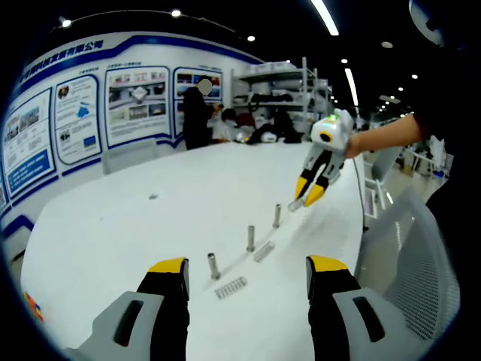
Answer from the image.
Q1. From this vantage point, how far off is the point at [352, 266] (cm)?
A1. Looks like 23.0 centimeters.

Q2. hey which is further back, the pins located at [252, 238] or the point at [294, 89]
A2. the point at [294, 89]

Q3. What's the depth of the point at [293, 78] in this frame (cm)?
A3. Maybe 231.4 centimeters.

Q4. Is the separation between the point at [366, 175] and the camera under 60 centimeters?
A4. No.

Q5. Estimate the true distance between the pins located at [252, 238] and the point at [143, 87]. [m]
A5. 2.292 meters or so.

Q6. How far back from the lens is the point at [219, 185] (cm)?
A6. It's 58.1 centimeters away.

